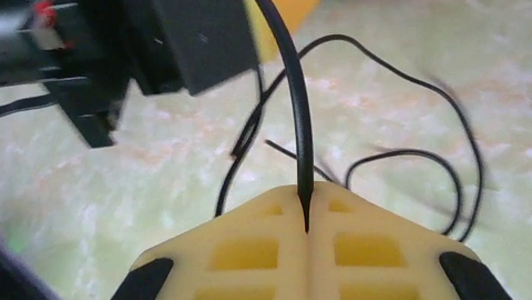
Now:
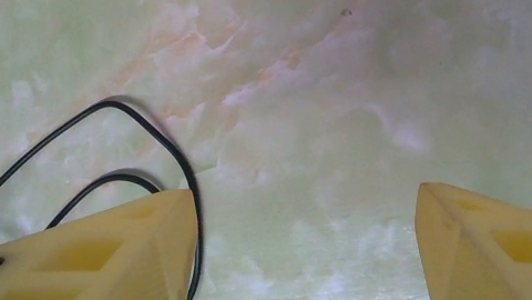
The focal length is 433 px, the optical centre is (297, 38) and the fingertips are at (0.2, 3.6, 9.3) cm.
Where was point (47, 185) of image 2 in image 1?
[360, 135]
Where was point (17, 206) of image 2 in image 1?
[334, 137]
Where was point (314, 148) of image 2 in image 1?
out of view
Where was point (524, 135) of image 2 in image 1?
out of view
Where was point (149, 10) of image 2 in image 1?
[491, 60]
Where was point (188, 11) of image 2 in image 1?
[524, 76]
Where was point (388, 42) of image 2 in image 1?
out of view
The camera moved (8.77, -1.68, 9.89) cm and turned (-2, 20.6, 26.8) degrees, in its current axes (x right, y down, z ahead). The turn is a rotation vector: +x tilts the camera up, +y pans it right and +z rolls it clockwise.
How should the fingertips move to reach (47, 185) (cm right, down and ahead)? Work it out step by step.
Same point in image 1: (360, 135)
Lens distortion: small
With the camera's turn undone = (360, 135) rotated by (2, -20.6, -26.8) degrees = (242, 117)
Shift in x = 242 - 47 = 195 px
Pixels from centre = 242 - 297 = -55 px
Depth = (focal length * move right - pixels from centre * move ahead) / shift = (433 * 8.77 - (-55) * 9.89) / 195 = (3797.41 - (-543.95)) / 195 = 4341.36 / 195 = 22.3 cm
Right of the camera ≈ -13.1 cm
Down from the camera ≈ 7.6 cm
From the fingertips = (right, down, depth) - fingertips = (-13.1, 7.6, 22.3) - (0.2, 3.6, 9.3) = (-13.3, 4.0, 13.0) cm
Would closing now pinch that exact spot? no
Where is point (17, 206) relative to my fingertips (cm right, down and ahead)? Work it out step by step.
Same point in image 1: (334, 137)
Lens distortion: small
With the camera's turn undone = (334, 137) rotated by (2, -20.6, -26.8) degrees = (220, 132)
Shift in x = 220 - 17 = 203 px
Pixels from centre = 220 - 297 = -77 px
Depth = (focal length * move right - pixels from centre * move ahead) / shift = (433 * 8.77 - (-77) * 9.89) / 203 = (3797.41 - (-761.53)) / 203 = 4558.94 / 203 = 22.5 cm
Right of the camera ≈ -14.8 cm
Down from the camera ≈ 8.8 cm
From the fingertips = (right, down, depth) - fingertips = (-14.8, 8.8, 22.5) - (0.2, 3.6, 9.3) = (-15.0, 5.2, 13.2) cm
Would closing now pinch that exact spot? no
